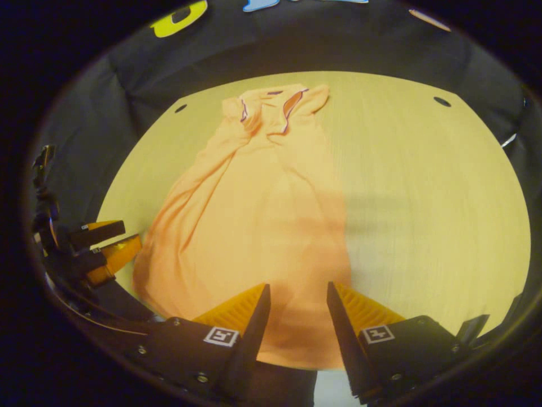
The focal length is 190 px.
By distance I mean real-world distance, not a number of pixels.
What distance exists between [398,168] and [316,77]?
43.7cm

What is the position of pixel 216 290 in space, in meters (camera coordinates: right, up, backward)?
(-0.071, -0.119, -0.192)

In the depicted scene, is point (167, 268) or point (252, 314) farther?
point (167, 268)

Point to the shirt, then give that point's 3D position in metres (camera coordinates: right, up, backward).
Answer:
[257,215], at (-0.017, -0.016, -0.225)

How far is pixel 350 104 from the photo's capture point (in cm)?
30.3

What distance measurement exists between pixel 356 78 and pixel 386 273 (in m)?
0.564

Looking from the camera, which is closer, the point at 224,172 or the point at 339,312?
the point at 339,312

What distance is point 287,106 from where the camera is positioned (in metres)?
0.321

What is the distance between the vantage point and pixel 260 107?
360 millimetres

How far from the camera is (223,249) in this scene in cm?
21.5

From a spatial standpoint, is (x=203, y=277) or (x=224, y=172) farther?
(x=224, y=172)

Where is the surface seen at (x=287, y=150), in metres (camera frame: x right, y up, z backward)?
(0.024, 0.092, -0.268)

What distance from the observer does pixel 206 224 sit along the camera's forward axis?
239 mm

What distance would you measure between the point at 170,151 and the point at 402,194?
0.496 meters

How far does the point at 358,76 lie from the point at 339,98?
204 millimetres

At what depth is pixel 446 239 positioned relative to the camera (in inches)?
5.40

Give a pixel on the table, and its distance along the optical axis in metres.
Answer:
(432, 215), 0.159 metres

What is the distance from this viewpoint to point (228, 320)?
0.085 meters

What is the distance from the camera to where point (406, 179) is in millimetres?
193
